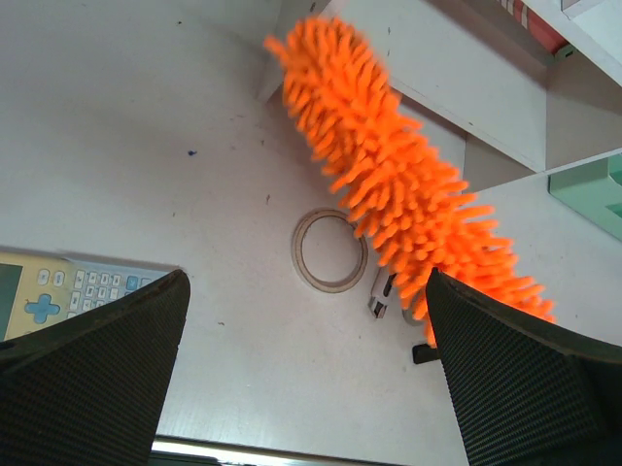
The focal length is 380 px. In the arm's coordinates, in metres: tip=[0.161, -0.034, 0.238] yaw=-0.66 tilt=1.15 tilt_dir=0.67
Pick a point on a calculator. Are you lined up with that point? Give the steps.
Calculator: at (46, 290)
Going straight down, the gripper lands at: (188, 300)
Offset right in the image ≈ -0.108 m
Offset up in the image ≈ 0.004 m
Image right, in the arm's axes = (cos(yaw), sin(yaw)) = (cos(-0.66), sin(-0.66)) = (0.790, -0.613)
Image up, in the arm's axes = (-sin(yaw), cos(yaw)) = (0.613, 0.790)
Move = offset right · image right + offset up · image up = -0.108 · (0.790, -0.613) + 0.004 · (0.613, 0.790) = (-0.083, 0.069) m
Goal = tip + move = (0.161, -0.034) + (-0.083, 0.069) = (0.078, 0.035) m
Distance to move = √((-0.083)² + 0.069²) = 0.108 m
Lined up (within 0.02 m)? 0.108 ≥ 0.02, so no
